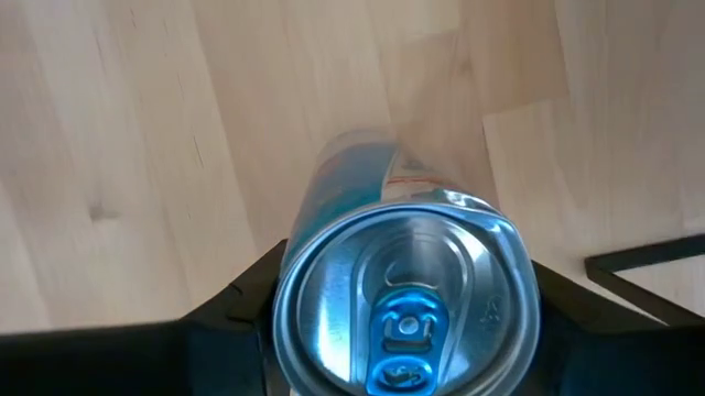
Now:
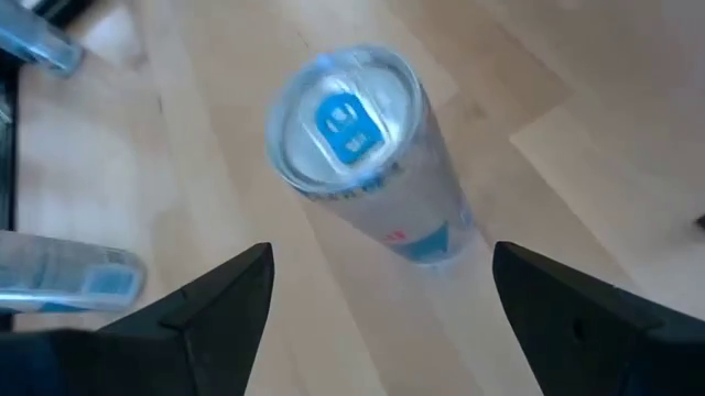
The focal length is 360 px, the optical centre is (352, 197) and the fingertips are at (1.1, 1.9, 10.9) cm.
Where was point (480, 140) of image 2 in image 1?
[453, 106]
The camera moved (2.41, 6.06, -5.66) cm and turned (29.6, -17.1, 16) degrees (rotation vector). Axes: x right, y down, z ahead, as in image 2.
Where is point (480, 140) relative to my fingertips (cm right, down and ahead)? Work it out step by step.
Match in image 1: (453, 106)
Lens distortion: small
Corrected for the turn = (453, 106) rotated by (-29.6, 17.1, -16) degrees = (575, 251)
Shift in y = 251 - 140 = 111 px
Pixels from centre = 251 - 197 = 54 px
Depth = (focal length * move down - pixels from centre * move ahead) / shift = (360 * 6.06 - 54 * (-5.66)) / 111 = (2181.6 - (-305.64)) / 111 = 2487.24 / 111 = 22.4 cm
Right of the camera = (x - centre x) * depth / focal length = (480 - 352) * 22.4 / 360 = 8.0 cm
Down from the camera = (y - centre y) * depth / focal length = (140 - 197) * 22.4 / 360 = -3.5 cm
Offset = (right, down, depth) - fingertips = (8.0, -3.5, 22.4) - (1.1, 1.9, 10.9) = (6.9, -5.4, 11.5) cm
Between the fingers? no
